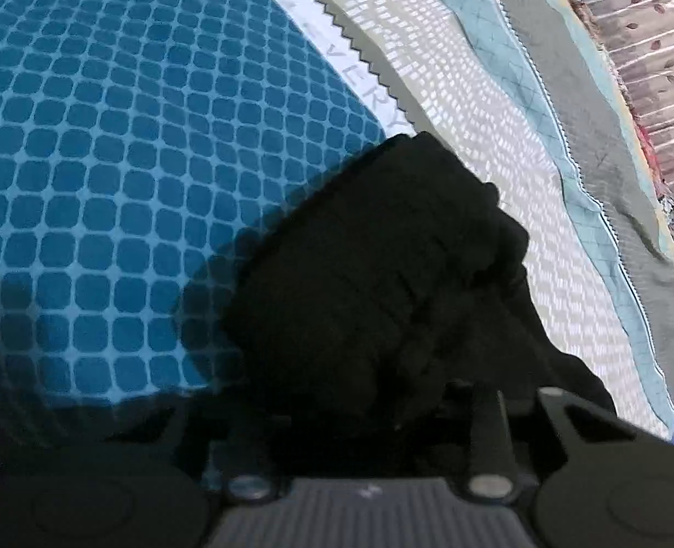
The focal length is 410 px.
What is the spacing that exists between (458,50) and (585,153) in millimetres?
302

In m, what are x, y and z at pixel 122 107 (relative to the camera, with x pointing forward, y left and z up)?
(0.119, 0.075, 0.057)

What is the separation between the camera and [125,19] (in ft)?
0.425

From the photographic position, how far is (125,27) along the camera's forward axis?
12.9 cm

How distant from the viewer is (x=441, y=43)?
340 millimetres

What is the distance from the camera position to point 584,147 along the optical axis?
524 mm

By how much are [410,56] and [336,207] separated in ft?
0.655

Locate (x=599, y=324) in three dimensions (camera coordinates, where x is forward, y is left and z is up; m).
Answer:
(0.450, -0.338, -0.067)

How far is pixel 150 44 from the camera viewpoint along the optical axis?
0.135 m

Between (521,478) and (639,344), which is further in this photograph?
(639,344)

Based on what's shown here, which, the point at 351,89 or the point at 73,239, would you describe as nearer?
the point at 73,239

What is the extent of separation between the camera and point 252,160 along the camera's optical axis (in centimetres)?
15.2

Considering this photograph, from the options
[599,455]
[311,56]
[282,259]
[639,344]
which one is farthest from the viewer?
[639,344]

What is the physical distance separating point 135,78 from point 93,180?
1.92 inches

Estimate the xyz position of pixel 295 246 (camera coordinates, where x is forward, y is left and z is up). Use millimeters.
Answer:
(129, 13, 9)

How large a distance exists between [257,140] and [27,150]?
90 mm

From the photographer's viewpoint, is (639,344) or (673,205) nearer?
(639,344)

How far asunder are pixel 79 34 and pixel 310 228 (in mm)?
121

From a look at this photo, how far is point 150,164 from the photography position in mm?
121

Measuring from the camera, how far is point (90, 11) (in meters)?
0.119

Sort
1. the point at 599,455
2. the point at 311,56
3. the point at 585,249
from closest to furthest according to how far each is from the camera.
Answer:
the point at 599,455, the point at 311,56, the point at 585,249

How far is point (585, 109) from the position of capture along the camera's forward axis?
0.530 metres

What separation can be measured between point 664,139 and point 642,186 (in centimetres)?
67.9
